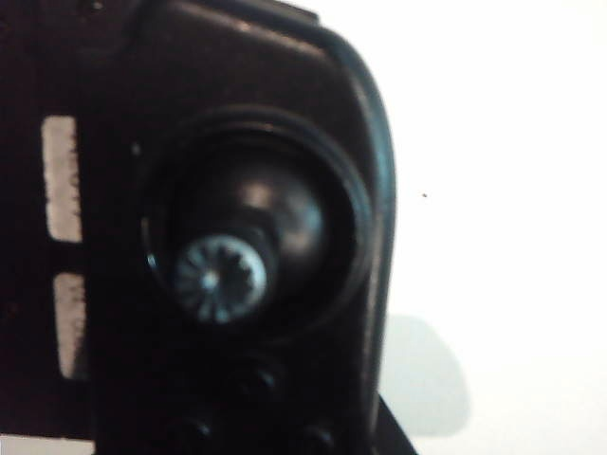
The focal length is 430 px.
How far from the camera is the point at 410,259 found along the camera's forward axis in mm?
101

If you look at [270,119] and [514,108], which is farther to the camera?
[514,108]

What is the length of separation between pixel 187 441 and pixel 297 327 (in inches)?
0.95

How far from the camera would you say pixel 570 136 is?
0.091 meters

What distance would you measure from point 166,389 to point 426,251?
2.48 inches

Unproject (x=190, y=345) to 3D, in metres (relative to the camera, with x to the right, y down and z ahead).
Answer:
(-0.018, 0.018, 0.064)

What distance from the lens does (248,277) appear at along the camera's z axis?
0.193ft

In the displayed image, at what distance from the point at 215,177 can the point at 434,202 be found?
0.181 ft

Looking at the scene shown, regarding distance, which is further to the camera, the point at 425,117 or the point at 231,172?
the point at 425,117

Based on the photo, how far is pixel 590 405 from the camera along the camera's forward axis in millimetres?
110

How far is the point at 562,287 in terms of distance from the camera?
101 mm

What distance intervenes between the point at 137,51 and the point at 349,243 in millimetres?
40

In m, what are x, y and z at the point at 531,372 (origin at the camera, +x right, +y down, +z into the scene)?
(0.056, 0.037, 0.108)

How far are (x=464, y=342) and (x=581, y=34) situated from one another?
7.2cm

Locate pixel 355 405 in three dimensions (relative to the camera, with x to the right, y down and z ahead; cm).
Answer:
(0.7, 2.8, 6.8)

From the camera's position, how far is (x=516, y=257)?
3.93 inches

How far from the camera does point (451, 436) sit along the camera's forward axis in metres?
0.116

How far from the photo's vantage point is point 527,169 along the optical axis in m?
0.094

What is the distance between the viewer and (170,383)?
0.065 meters

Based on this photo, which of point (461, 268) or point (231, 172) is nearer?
point (231, 172)
